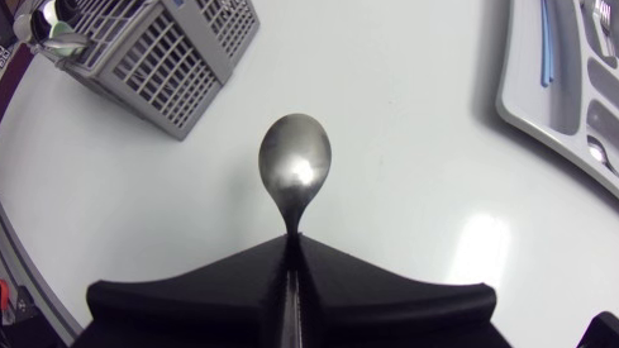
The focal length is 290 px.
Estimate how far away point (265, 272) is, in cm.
6.5
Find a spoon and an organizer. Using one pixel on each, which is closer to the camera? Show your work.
Spoon: at (295, 147), depth ~ 11.3 cm
Organizer: at (171, 37), depth ~ 17.7 cm
Depths: 11.3 < 17.7
Answer: spoon
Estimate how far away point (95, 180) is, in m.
0.25
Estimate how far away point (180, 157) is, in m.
0.24
